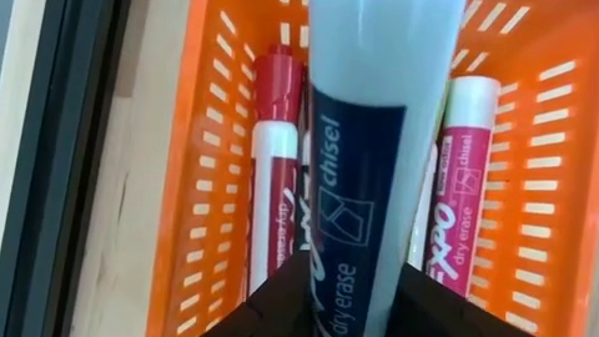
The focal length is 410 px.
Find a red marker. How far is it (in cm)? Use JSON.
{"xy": [278, 68], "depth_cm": 14.3}
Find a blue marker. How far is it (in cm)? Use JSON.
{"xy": [384, 15], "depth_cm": 4.2}
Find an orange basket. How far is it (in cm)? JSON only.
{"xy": [545, 18], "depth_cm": 11.6}
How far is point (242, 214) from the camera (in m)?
0.150
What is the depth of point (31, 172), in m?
0.141
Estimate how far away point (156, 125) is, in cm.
15.9
